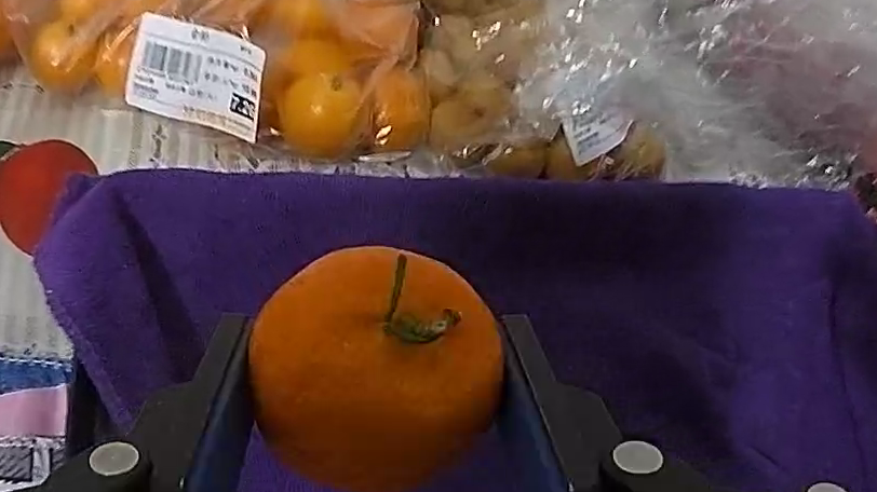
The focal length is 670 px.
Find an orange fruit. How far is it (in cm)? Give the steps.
Pixel: (321, 122)
Edges: (277, 114), (362, 114)
Span in pixels = 362 - 277 = 85 px
Actual span ≈ 3.1 cm
Distance = focal length × actual span / span in pixels = 670 × 3.1 / 85 = 24.4 cm
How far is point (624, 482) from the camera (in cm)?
6.8
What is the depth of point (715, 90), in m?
0.242
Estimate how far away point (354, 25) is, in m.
0.253
